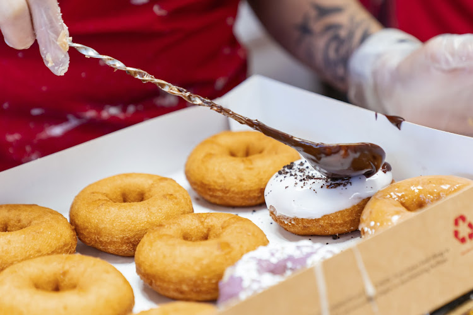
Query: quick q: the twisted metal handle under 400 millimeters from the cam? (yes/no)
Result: no
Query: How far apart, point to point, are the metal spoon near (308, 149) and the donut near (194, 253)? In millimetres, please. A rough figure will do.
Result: 106
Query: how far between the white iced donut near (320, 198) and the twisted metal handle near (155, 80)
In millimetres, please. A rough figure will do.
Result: 139
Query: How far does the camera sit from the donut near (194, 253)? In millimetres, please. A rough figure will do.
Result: 450
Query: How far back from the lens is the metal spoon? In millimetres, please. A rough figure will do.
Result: 495
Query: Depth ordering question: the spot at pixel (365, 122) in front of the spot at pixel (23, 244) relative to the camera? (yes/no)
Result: no
